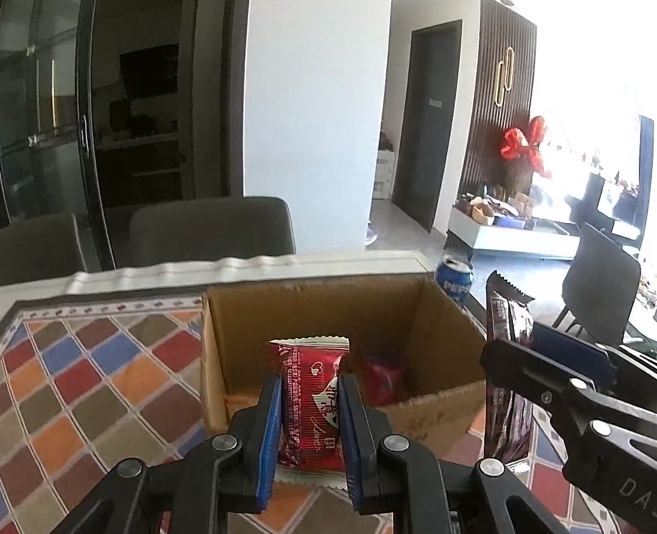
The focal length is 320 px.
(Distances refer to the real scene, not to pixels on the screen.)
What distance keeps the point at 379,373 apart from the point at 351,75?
4.124ft

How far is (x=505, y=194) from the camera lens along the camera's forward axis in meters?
2.407

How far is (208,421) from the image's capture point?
16.0 centimetres

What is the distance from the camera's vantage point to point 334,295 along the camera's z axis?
309 mm

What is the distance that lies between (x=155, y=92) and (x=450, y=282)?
11.178ft

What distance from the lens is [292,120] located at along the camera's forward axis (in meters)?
1.217

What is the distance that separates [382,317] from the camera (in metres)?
0.340

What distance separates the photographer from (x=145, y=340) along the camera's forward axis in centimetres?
40.6

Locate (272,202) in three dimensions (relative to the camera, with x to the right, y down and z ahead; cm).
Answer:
(-12.2, -14.3, 67.9)

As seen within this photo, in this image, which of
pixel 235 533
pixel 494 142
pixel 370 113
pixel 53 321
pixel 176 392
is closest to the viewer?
pixel 235 533

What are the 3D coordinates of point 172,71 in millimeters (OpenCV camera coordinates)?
(-1506, -2040, 2474)

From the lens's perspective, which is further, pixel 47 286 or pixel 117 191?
pixel 117 191

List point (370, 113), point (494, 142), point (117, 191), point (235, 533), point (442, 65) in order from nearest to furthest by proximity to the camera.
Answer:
point (235, 533)
point (370, 113)
point (494, 142)
point (442, 65)
point (117, 191)

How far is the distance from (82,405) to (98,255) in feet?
4.781

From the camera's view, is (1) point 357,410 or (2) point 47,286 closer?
(1) point 357,410

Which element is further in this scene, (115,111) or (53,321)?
(115,111)

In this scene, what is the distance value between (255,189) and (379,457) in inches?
52.79

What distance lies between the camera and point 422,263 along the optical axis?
2.337 ft

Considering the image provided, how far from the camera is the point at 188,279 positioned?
560 mm

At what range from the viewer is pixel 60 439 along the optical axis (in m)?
0.231

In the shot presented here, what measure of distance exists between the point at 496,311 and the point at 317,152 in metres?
1.297

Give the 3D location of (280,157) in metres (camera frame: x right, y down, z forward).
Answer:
(-0.195, -0.469, 1.281)

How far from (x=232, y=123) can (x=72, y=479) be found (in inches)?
49.43
